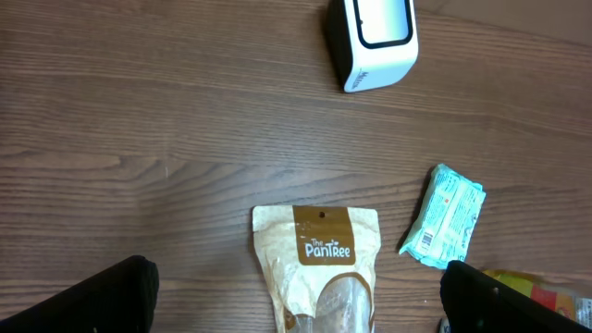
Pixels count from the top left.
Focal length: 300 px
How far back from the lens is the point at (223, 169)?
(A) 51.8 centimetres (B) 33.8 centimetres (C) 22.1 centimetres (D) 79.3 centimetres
B
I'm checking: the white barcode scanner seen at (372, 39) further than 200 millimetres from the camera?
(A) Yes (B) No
A
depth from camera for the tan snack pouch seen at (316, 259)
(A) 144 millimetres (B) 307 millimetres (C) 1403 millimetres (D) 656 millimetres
B
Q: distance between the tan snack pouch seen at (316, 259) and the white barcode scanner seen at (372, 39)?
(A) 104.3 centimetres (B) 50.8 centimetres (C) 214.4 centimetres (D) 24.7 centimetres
D
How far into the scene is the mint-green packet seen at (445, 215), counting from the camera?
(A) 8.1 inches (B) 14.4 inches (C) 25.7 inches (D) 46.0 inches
B
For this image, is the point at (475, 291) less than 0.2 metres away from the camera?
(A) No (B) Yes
B
